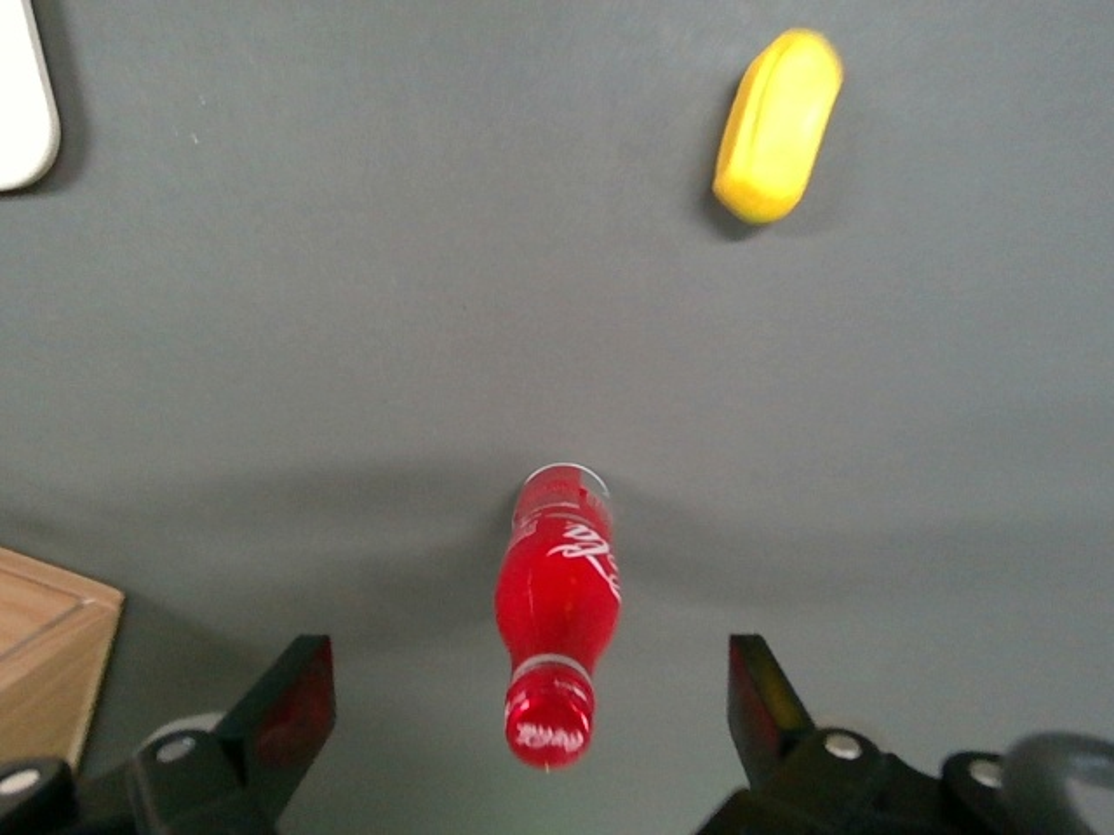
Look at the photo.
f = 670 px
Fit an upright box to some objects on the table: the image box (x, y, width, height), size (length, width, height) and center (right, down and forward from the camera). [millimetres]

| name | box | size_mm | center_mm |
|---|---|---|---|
| red soda bottle | [494, 464, 127, 305] | [41, 36, 199] | [1, 53, 279] |
| yellow plastic object | [714, 30, 128, 194] | [82, 41, 40] | [99, -135, 315] |

